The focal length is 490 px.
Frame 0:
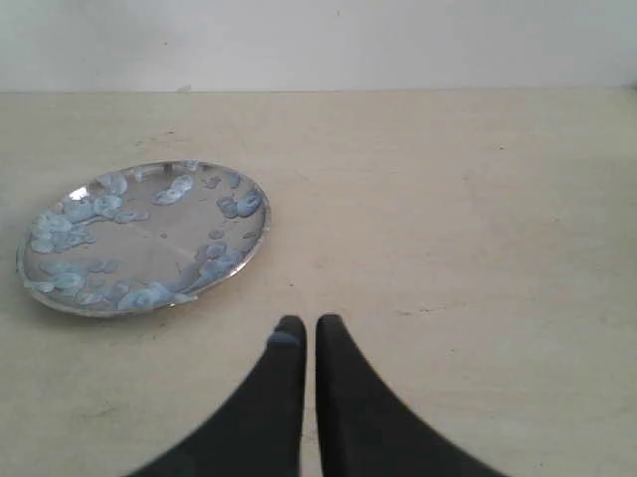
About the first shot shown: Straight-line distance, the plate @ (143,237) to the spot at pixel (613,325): 36 centimetres.
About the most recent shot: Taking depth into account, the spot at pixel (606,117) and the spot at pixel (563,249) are 28 centimetres apart.
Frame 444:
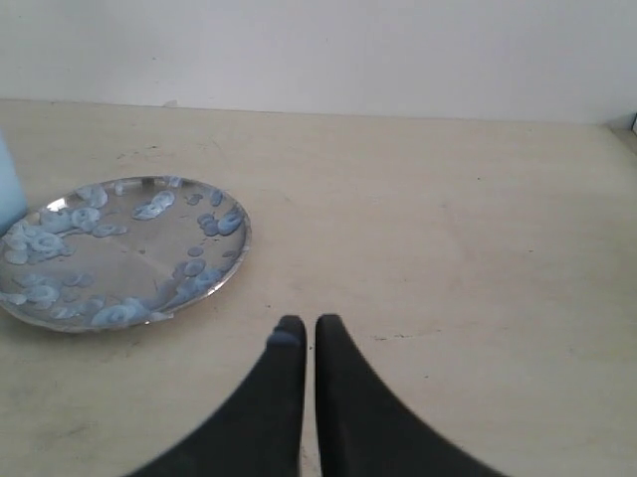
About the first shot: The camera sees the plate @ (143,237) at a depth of 42 centimetres.
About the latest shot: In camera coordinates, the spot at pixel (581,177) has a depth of 56 centimetres.
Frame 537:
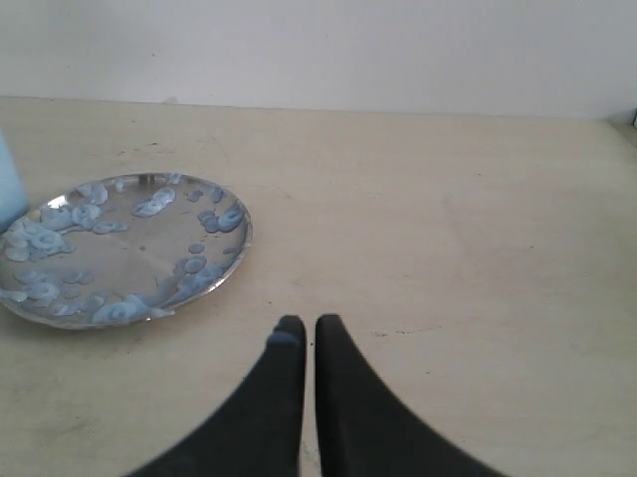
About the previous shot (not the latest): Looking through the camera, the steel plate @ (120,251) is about 42 centimetres away.
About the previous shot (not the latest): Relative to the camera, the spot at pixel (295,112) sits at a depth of 69 centimetres.
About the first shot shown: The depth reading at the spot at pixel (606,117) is 59 centimetres.
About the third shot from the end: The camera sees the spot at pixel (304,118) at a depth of 62 centimetres.
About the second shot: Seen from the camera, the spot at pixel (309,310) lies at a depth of 37 centimetres.
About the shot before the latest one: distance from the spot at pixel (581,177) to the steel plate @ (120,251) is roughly 49 centimetres
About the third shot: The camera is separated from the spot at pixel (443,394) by 31 centimetres.
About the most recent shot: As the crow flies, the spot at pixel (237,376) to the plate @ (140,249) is 16 centimetres.
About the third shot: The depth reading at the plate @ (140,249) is 42 centimetres.
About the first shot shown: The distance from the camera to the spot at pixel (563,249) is 40 centimetres.
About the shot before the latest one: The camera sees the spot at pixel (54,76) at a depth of 67 centimetres.
